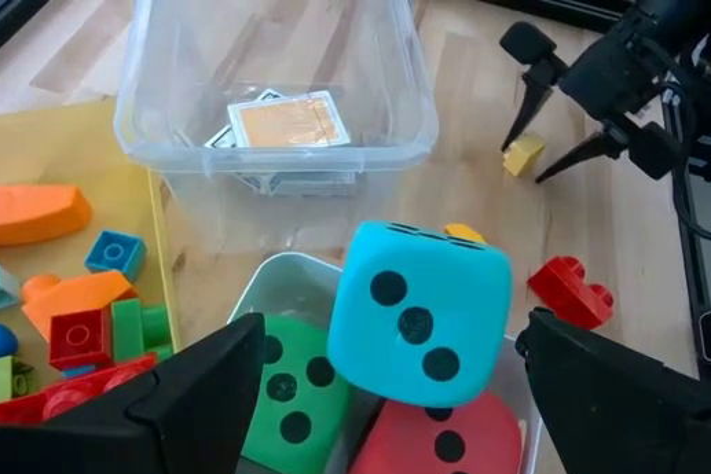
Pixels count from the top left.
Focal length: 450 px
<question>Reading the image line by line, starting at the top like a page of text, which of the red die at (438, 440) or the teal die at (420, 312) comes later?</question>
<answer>The red die</answer>
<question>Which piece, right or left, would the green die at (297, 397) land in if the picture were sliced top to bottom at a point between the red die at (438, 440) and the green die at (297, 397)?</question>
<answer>Left</answer>
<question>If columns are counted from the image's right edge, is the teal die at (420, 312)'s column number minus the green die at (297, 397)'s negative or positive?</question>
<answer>Negative</answer>
